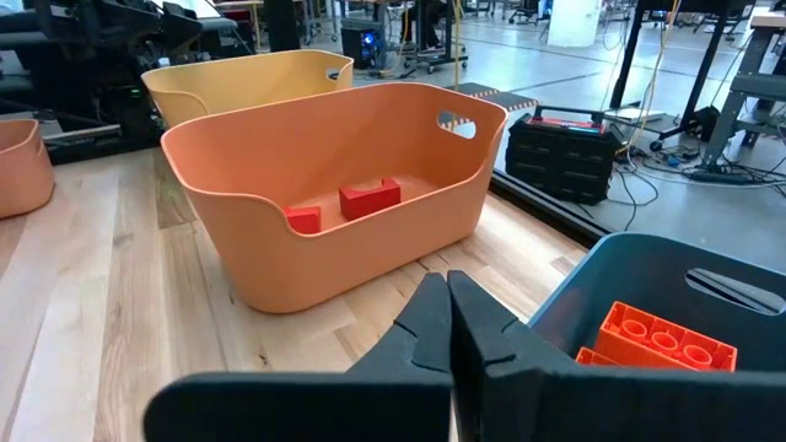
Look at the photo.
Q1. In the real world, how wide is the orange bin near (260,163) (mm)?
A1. 234 millimeters

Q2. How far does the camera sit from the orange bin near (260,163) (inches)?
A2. 16.1 inches

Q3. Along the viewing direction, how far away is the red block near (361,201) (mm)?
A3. 418 millimeters

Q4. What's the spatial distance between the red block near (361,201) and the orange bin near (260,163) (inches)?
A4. 4.3 inches

